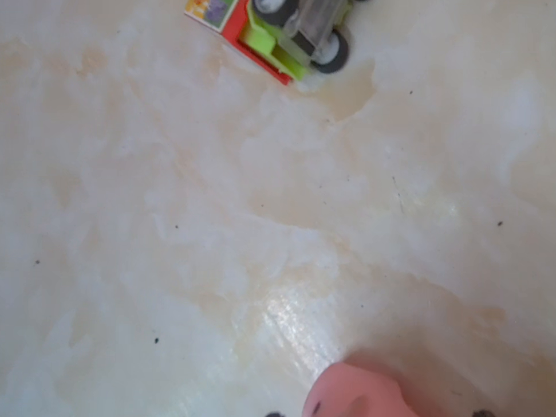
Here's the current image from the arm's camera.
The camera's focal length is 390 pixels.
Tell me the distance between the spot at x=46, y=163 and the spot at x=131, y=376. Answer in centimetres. around 9.2 cm
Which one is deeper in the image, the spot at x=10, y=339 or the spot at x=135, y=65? the spot at x=10, y=339
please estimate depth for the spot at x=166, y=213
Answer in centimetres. around 15.8 cm
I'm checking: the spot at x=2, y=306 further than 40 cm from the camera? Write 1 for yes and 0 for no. 0
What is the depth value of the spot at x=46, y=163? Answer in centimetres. around 19.2 cm
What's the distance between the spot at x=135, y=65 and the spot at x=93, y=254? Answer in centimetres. around 7.2 cm
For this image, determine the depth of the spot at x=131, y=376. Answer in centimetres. around 16.3 cm
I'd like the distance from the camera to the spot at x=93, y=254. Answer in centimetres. around 17.6 cm
